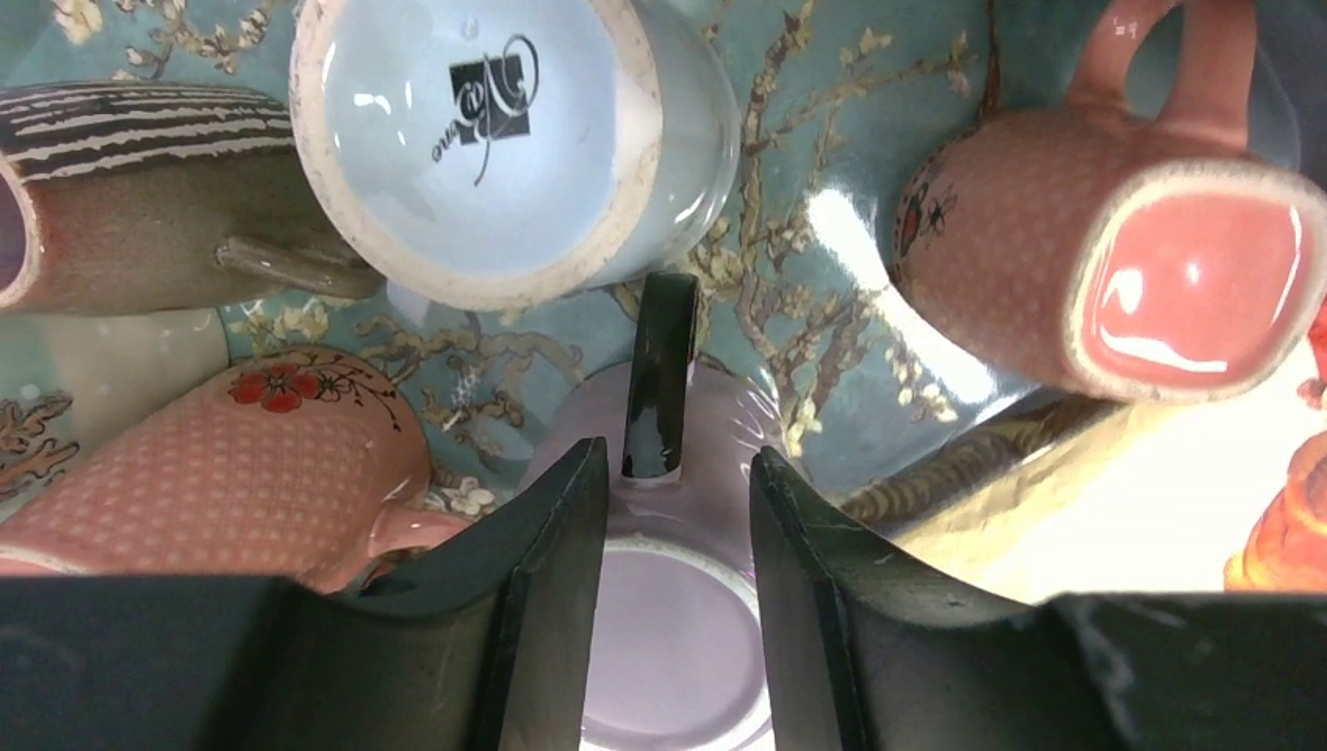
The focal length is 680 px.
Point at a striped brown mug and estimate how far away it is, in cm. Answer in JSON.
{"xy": [163, 218], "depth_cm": 16.3}
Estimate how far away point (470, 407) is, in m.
0.238
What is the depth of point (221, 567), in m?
0.165
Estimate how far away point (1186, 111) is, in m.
0.123
